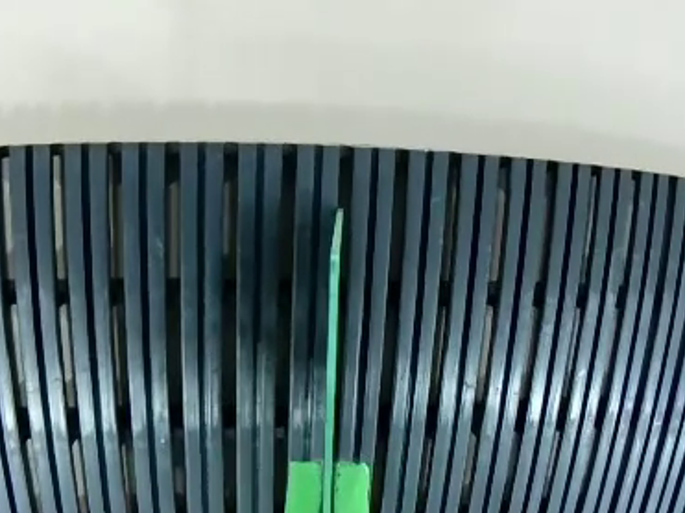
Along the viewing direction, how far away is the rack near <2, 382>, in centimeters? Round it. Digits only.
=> 18
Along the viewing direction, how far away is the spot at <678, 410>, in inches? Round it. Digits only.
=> 9
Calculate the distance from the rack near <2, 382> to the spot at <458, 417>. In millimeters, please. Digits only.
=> 143
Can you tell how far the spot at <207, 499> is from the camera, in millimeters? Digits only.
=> 197
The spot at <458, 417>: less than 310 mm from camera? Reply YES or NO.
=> YES.
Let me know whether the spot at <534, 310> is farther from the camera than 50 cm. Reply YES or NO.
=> NO.
